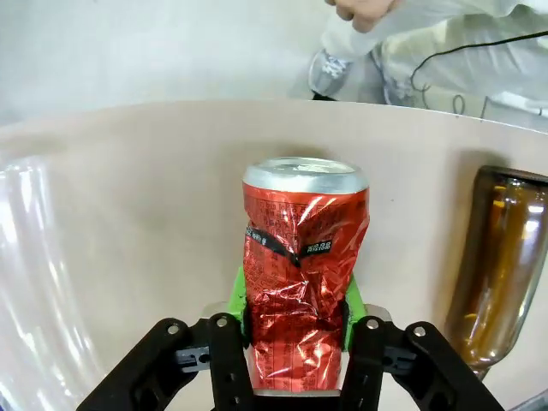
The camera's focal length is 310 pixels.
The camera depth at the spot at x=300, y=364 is 4.8 inches.
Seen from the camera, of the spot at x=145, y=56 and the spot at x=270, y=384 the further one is the spot at x=145, y=56.
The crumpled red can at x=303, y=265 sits 4.4 inches from the camera.
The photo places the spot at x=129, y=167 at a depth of 5.8 inches.
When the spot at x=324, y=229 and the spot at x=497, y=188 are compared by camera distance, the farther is the spot at x=497, y=188.
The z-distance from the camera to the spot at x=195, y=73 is 33.0 inches.
